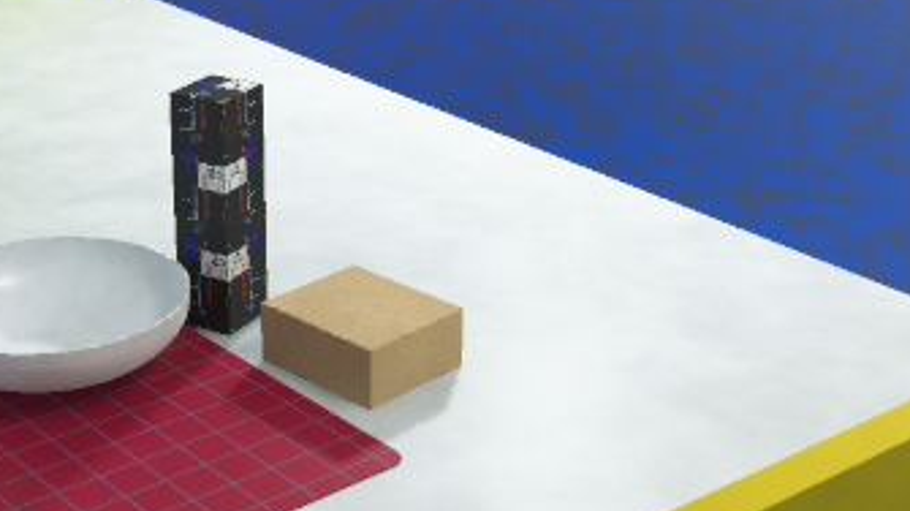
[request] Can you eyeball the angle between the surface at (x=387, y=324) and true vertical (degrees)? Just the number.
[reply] 89
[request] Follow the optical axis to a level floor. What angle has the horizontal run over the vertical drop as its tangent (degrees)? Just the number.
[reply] 67
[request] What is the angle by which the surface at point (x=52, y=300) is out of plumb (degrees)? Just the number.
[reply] 58
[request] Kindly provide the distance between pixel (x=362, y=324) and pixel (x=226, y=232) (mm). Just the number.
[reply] 121
